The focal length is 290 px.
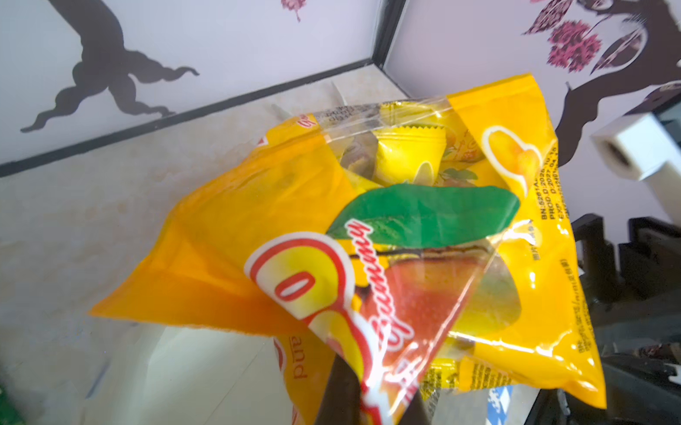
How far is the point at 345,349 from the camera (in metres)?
0.079

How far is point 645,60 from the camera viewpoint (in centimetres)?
40.2

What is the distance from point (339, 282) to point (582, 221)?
23.3cm

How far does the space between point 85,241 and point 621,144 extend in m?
0.577

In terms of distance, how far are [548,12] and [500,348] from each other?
24.74 inches

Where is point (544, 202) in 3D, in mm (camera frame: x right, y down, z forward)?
(85, -4, 114)

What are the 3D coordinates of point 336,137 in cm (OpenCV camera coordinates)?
(-0.1, -2.7, 11.0)

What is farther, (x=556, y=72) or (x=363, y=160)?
(x=556, y=72)

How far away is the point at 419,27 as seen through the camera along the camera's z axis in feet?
2.250

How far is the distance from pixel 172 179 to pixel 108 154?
105 mm

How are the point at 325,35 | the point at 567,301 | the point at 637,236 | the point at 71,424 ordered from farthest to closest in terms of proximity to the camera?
the point at 325,35 → the point at 71,424 → the point at 637,236 → the point at 567,301

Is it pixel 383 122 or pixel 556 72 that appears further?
pixel 556 72

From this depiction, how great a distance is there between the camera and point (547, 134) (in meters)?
0.110

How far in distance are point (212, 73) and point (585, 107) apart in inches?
28.31

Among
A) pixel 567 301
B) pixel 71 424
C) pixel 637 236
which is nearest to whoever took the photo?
pixel 567 301

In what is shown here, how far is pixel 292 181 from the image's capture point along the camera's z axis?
0.104 metres

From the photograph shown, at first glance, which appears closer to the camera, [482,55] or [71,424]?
[71,424]

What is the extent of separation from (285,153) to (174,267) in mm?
52

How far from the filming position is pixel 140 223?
0.453 m

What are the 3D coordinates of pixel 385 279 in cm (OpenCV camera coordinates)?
(1.4, 1.8, 8.7)

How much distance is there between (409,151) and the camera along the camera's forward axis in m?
0.105

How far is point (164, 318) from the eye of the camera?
0.102m

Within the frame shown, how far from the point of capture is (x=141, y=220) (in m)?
0.454
